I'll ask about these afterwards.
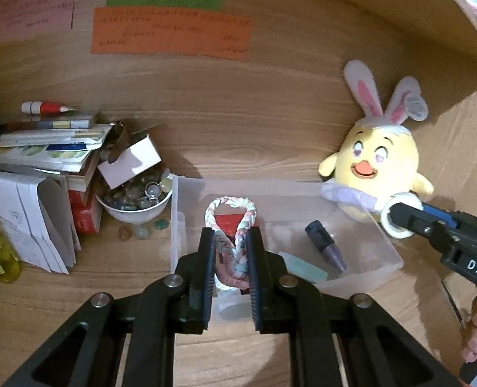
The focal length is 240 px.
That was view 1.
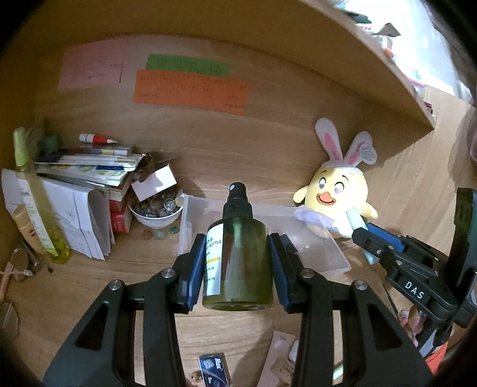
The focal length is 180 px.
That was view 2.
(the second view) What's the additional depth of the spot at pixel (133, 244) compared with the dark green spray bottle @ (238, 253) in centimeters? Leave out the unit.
18.6

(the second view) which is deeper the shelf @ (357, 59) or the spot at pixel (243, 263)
shelf @ (357, 59)

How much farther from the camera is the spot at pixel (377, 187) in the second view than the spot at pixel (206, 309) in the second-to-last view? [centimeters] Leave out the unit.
28.1

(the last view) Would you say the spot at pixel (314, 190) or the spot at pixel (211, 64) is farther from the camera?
spot at pixel (314, 190)

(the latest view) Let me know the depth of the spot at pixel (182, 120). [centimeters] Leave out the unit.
30.5

